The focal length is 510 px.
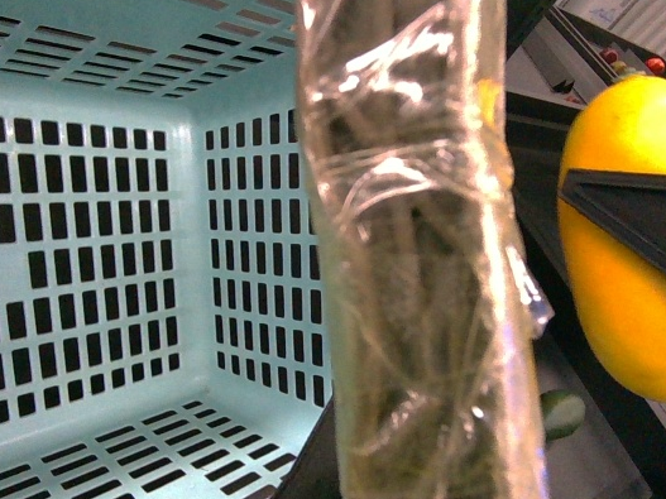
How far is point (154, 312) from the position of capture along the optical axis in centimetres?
31.8

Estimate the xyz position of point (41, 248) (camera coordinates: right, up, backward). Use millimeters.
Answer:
(-155, 1, -269)

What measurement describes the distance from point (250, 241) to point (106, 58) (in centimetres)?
12.0

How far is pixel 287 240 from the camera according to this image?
27.8cm

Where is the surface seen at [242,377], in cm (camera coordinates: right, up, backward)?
(-6.4, -8.9, -35.0)

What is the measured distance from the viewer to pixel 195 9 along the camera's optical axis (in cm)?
19.8

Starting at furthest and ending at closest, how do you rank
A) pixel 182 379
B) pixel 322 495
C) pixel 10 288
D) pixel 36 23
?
pixel 182 379 → pixel 10 288 → pixel 36 23 → pixel 322 495

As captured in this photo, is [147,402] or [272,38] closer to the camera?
[272,38]

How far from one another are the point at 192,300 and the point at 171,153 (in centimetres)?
9.5

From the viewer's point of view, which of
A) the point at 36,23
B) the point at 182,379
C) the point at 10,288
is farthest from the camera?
the point at 182,379

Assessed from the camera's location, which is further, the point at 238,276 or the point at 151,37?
the point at 238,276

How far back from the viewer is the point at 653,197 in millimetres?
153

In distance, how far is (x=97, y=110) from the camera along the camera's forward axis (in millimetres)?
280

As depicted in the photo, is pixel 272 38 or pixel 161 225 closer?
pixel 272 38

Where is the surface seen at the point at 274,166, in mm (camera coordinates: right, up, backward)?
(-32, 46, -282)

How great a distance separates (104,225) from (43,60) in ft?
0.303

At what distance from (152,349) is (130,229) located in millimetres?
78

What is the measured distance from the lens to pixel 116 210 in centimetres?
29.3

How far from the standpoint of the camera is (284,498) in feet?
0.211

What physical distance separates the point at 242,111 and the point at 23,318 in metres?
0.162

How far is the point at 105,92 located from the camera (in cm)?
27.8

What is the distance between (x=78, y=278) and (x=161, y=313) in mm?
56

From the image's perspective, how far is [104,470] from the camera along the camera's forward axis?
260 mm
